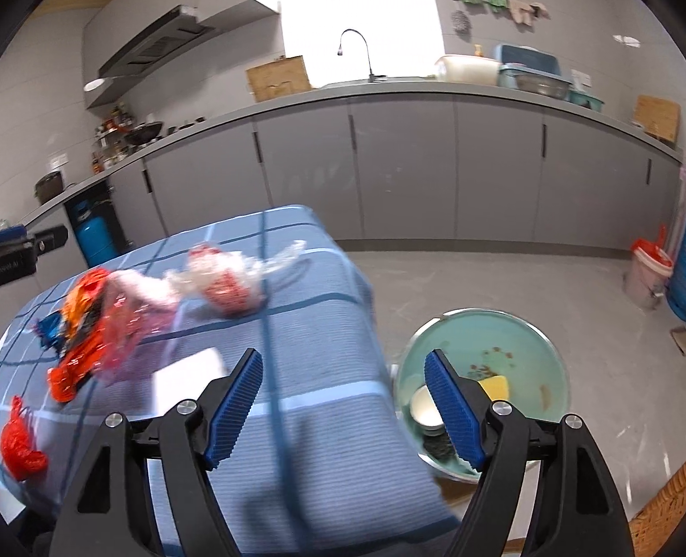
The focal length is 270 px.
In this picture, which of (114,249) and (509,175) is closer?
(509,175)

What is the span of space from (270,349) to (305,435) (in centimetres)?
8.6

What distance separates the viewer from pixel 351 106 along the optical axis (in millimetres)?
955

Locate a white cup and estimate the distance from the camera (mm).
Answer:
(424, 405), 374 mm

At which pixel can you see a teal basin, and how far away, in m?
(520, 343), 0.317 m

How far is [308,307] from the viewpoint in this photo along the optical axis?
253mm

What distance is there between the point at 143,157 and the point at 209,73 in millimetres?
780

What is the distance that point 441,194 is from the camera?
110.0 cm

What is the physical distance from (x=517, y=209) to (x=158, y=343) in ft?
4.39

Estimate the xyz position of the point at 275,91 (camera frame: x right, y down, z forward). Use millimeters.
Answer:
(-392, -1090, 1297)

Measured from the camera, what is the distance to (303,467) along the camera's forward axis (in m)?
0.13

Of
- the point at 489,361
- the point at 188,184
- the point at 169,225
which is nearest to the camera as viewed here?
the point at 489,361

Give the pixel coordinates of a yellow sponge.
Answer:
(495, 385)

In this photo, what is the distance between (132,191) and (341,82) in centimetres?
150.6

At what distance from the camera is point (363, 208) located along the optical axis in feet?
3.98

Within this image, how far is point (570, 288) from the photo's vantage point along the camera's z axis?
0.91 metres

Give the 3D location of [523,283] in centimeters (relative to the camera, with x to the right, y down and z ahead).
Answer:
(77.0, 1.8, 99.2)

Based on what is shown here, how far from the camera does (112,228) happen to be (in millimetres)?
1517

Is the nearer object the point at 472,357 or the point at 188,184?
the point at 472,357

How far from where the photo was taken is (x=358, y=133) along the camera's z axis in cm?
102.0
